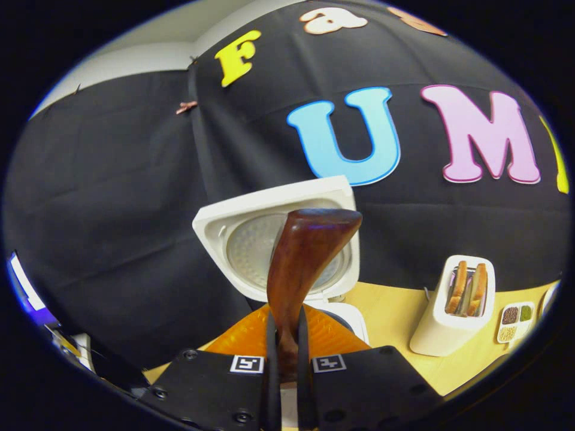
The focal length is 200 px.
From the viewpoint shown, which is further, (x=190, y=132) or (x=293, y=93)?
(x=190, y=132)

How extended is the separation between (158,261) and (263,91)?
3.265 ft

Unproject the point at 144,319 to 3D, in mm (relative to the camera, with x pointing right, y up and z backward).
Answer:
(-723, -592, -609)

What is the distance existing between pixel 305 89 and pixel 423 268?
737 mm

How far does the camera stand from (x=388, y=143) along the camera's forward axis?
0.41 metres

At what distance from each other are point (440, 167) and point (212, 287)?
1.16m

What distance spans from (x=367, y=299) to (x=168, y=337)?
0.99 m

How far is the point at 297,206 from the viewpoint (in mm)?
227

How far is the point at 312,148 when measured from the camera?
21.41 inches

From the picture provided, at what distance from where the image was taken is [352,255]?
24.0 centimetres

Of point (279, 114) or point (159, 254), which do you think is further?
point (159, 254)

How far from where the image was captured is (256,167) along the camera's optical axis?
67.0 centimetres

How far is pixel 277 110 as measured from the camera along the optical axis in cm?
54.6

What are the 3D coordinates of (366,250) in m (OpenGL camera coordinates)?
(0.256, -0.128, -0.574)

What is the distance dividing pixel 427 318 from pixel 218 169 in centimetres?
86.3

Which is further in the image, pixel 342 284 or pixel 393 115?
pixel 393 115

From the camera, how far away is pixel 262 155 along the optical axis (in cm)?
64.1

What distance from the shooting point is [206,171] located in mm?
775

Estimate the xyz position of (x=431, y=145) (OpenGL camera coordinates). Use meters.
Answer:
(0.351, 0.194, -0.335)

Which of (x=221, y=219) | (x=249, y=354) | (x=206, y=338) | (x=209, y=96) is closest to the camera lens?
(x=249, y=354)

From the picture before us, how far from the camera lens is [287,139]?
0.58m

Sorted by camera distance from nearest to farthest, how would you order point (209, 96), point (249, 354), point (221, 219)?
1. point (249, 354)
2. point (221, 219)
3. point (209, 96)

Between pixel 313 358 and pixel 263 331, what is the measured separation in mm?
41
